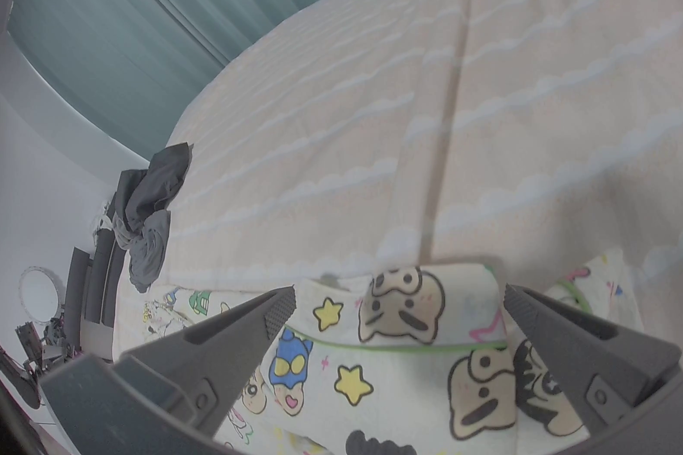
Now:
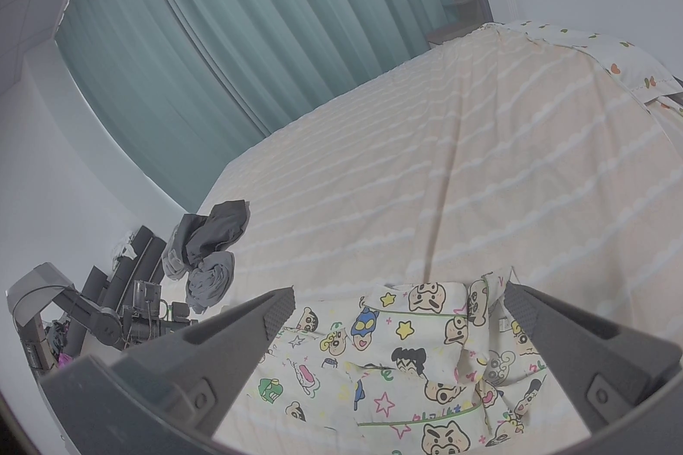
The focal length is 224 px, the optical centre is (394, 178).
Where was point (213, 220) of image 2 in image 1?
[150, 173]
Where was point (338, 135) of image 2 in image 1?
[296, 44]
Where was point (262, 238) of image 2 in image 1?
[195, 189]
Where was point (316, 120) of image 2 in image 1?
[276, 36]
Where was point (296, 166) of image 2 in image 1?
[244, 90]
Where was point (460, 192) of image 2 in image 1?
[486, 89]
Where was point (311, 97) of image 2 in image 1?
[276, 16]
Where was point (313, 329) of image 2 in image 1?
hidden
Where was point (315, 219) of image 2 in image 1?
[249, 155]
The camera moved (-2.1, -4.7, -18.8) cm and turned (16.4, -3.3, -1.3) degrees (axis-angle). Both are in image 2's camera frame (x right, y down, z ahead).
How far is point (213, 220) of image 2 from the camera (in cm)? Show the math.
Same point in image 1: (150, 173)
Lens distortion: too large to triangulate
Depth ~ 63.2 cm
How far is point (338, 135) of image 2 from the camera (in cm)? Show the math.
Same point in image 1: (296, 44)
Lens distortion: too large to triangulate
Depth ~ 81.6 cm
